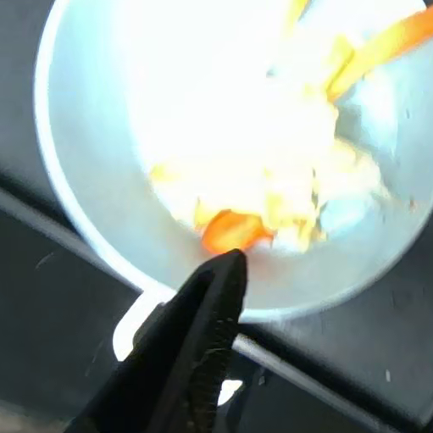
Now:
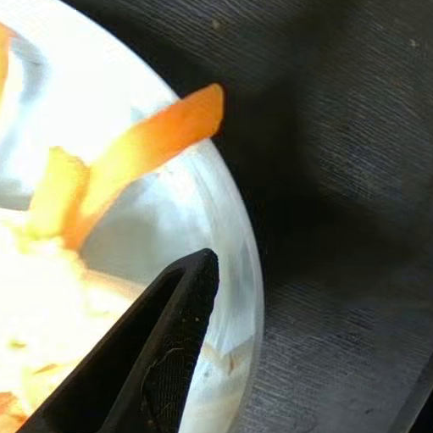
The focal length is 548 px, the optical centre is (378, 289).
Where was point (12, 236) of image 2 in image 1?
[289, 97]
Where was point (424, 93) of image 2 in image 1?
out of view
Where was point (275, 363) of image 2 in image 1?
[420, 238]
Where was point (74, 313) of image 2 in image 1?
[317, 154]
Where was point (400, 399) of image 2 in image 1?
out of view
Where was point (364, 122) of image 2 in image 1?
out of view
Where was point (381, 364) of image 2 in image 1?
out of view
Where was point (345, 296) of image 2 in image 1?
out of view
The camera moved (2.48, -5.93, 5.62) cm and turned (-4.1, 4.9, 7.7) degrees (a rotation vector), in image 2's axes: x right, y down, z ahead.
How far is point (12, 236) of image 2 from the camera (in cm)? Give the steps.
Same point in image 1: (289, 97)
Lens distortion: too large to triangulate
Depth ≈ 11.6 cm
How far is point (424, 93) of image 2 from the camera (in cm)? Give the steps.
Same point in image 1: out of view, so can't triangulate
Depth ≈ 15.1 cm
